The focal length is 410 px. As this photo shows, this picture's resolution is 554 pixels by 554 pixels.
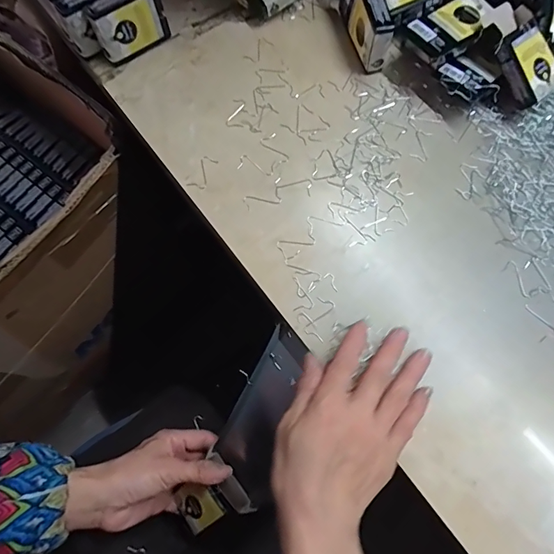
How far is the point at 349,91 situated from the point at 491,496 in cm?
39.0

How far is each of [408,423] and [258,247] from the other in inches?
7.50

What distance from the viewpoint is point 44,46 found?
78.7 centimetres

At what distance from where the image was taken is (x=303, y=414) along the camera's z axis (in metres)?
0.298

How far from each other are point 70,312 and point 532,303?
54.1 centimetres

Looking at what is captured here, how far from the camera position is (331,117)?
1.365ft

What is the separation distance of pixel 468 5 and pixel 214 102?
277 millimetres

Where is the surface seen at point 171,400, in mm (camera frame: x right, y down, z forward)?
(-142, 166, 555)

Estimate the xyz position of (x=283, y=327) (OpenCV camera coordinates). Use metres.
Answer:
(0.007, 0.045, 0.360)

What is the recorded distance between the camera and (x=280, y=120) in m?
0.415

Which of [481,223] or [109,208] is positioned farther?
[109,208]

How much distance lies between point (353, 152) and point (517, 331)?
0.725 feet

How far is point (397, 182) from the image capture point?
1.284 ft

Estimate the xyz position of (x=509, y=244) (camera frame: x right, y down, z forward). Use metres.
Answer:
(0.216, -0.030, 0.372)

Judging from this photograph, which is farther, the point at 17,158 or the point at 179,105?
the point at 17,158

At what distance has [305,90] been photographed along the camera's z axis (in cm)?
42.7

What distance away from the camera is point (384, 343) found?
0.335 metres

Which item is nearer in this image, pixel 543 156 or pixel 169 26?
pixel 543 156

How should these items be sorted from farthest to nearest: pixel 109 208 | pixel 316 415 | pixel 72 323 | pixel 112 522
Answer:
pixel 72 323, pixel 109 208, pixel 112 522, pixel 316 415

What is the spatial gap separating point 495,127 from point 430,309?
21.1 cm

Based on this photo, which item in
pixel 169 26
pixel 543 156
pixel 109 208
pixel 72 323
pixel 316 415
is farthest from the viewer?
pixel 72 323

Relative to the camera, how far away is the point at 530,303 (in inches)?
14.00

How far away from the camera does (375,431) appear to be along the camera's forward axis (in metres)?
0.299
